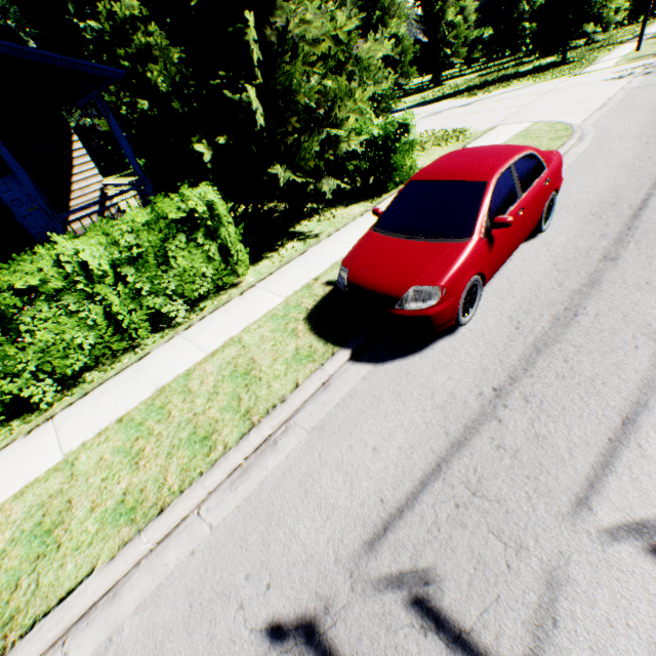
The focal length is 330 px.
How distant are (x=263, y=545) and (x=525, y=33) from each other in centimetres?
5238

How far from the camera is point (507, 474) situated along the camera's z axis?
9.70 ft

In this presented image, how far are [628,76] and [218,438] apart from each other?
21.8m

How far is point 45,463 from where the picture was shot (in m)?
4.34

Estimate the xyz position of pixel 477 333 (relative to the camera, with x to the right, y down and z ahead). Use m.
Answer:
(2.02, 0.08, 4.44)

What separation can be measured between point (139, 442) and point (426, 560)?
11.8 feet

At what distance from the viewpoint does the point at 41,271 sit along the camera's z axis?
17.0 ft

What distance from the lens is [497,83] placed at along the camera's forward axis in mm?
22656

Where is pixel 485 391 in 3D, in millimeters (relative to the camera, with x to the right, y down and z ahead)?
(1774, 711, 3699)

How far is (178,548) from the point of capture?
10.4 ft

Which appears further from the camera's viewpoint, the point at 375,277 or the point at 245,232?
the point at 245,232

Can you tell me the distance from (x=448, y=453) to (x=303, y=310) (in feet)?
11.0

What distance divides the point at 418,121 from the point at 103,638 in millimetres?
22493

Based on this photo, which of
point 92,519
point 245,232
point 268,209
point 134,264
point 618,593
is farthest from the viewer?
point 268,209

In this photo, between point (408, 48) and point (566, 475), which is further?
point (408, 48)

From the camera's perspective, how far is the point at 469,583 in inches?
95.7

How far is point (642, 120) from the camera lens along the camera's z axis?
948cm

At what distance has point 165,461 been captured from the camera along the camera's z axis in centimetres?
388

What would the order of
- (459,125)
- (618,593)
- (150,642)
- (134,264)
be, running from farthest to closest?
(459,125) > (134,264) > (150,642) > (618,593)

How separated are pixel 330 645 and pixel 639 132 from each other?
1300 centimetres

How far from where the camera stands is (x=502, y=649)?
2.13 meters

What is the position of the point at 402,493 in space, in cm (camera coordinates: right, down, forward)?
(69, 154, 305)

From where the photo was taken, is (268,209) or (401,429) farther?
(268,209)
